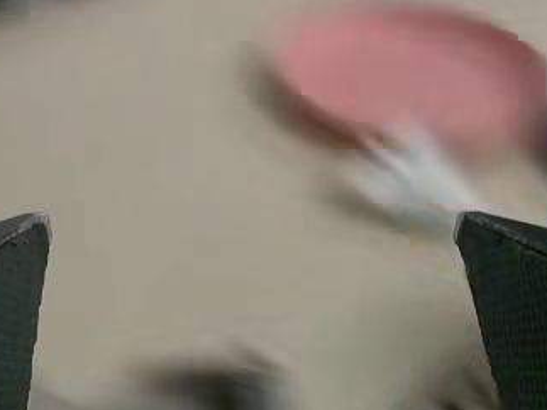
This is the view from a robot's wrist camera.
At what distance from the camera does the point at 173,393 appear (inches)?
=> ~10.8 in
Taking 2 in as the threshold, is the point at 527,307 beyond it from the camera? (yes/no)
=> Yes
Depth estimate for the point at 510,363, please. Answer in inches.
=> ~3.7 in
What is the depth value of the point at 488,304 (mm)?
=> ~101 mm
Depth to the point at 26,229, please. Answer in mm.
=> ~92 mm
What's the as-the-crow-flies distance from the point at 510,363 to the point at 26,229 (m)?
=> ~0.068 m
